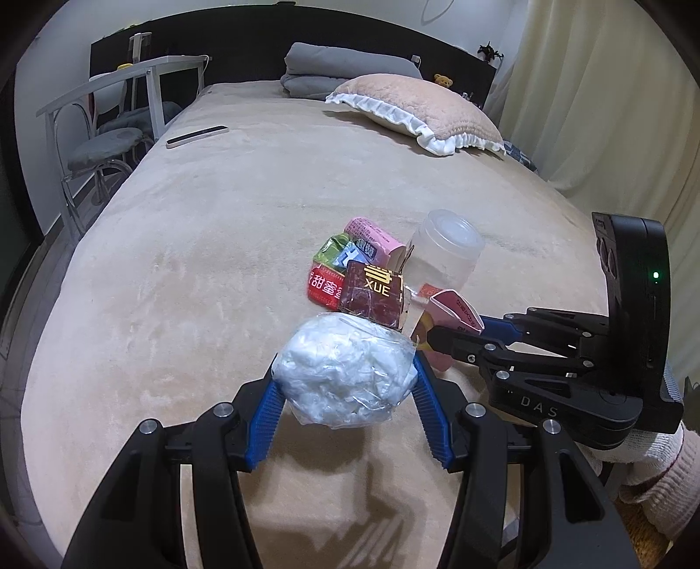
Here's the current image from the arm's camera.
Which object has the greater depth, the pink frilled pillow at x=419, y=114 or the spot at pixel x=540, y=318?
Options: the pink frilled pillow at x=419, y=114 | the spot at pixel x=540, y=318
the pink frilled pillow at x=419, y=114

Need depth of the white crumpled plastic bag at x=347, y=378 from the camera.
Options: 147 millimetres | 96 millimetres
96 millimetres

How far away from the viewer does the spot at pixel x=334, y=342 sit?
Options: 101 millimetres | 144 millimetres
101 millimetres

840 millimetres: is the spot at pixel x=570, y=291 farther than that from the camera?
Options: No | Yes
No

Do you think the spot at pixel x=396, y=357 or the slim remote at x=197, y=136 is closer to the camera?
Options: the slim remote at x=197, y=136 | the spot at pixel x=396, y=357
the spot at pixel x=396, y=357

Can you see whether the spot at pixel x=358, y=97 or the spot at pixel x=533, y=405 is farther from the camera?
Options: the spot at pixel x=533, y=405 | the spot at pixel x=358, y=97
the spot at pixel x=358, y=97

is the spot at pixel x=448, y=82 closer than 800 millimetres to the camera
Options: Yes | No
No

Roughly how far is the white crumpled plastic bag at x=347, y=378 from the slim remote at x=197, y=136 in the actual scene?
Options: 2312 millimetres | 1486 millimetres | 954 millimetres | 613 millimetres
613 millimetres

